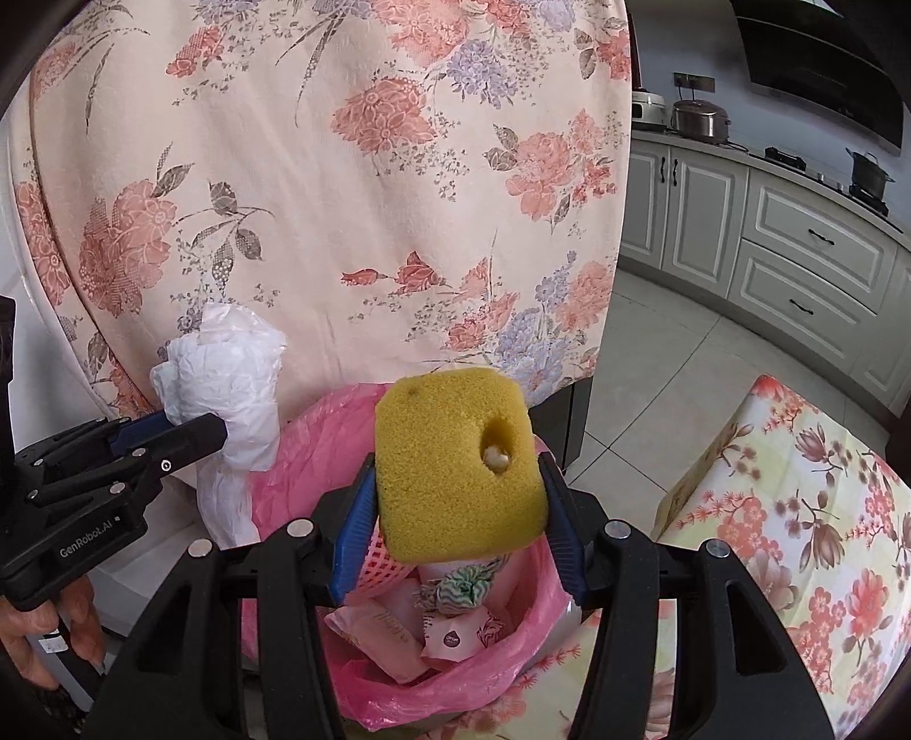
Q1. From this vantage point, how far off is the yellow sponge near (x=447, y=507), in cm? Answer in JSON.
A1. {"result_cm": 9.7}

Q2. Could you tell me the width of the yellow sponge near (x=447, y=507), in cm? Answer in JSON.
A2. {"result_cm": 4.9}

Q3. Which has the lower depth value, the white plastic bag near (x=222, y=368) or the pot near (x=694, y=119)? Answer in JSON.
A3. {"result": "white plastic bag"}

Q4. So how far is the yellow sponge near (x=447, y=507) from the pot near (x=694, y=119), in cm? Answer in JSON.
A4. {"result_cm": 182.0}

